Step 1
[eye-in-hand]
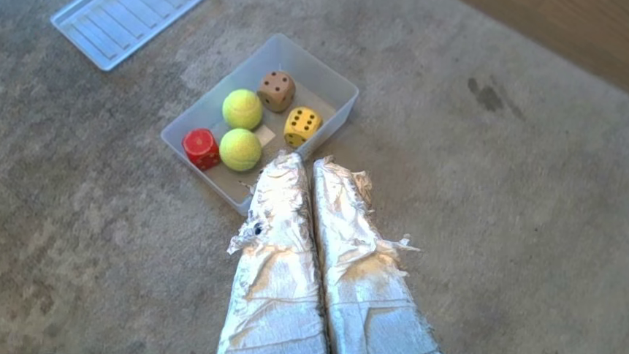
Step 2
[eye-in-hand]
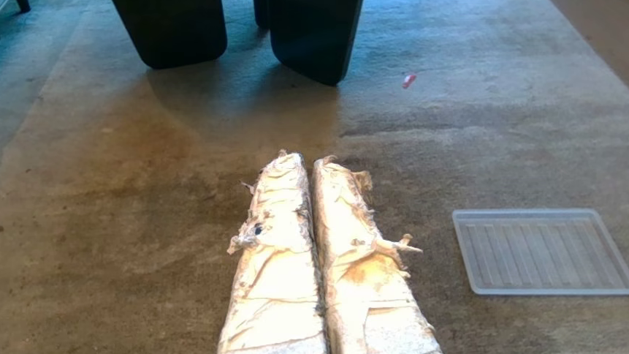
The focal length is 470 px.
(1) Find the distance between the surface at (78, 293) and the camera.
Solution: 0.811 m
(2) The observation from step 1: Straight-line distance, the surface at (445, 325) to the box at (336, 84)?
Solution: 0.406 m
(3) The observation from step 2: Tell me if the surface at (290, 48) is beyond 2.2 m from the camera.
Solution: No
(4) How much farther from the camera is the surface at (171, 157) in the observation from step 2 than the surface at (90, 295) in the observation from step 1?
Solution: 0.395 m
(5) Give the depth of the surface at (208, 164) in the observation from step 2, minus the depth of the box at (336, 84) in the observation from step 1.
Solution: 0.267 m
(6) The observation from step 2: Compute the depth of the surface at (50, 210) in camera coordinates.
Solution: 0.949 m
